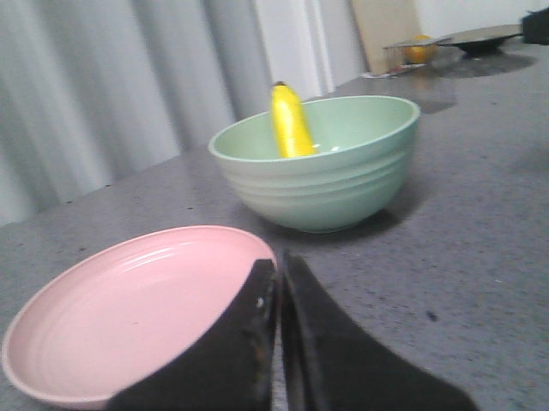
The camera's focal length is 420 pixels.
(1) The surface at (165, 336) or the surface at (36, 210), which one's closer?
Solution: The surface at (165, 336).
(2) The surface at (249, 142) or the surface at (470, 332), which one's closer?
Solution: The surface at (470, 332).
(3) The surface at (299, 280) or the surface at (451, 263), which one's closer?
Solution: The surface at (299, 280).
